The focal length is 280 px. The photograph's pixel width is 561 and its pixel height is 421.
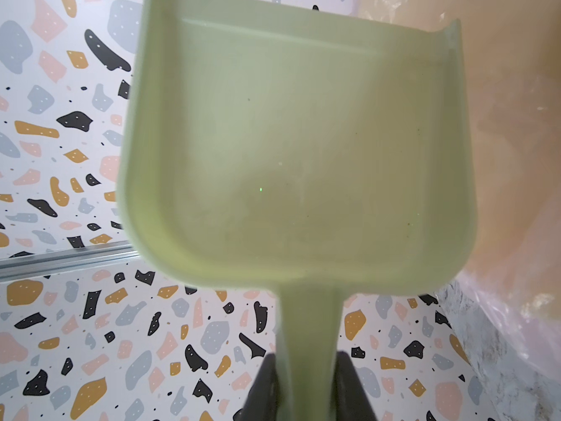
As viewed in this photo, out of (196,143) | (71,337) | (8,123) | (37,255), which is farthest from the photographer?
(37,255)

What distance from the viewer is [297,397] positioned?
0.072 meters

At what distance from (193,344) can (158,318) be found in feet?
0.299

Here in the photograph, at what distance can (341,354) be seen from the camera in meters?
0.081

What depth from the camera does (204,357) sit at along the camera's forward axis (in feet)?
1.824

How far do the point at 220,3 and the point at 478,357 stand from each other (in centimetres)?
58.0

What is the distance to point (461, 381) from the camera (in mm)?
519

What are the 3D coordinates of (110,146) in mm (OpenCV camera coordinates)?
(-274, -98, 487)

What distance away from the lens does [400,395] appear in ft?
1.674

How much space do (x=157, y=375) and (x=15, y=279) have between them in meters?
0.365

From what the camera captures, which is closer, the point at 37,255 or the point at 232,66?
the point at 232,66

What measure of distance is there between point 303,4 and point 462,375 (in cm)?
66.7

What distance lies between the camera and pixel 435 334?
1.868ft

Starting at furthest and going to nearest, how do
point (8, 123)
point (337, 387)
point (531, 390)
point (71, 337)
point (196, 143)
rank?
point (71, 337) > point (8, 123) > point (531, 390) > point (196, 143) > point (337, 387)

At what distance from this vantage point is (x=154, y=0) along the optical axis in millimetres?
109

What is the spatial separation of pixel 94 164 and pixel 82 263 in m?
0.246

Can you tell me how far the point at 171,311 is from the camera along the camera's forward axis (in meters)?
0.602

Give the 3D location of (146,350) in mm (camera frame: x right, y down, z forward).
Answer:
(-253, 249, 563)

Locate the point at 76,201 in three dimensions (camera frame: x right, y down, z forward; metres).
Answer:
(-0.372, -0.015, 0.554)

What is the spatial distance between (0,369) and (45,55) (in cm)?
51.8

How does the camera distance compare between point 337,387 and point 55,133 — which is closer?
point 337,387

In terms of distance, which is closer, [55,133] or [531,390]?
[531,390]

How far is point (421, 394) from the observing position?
20.07 inches
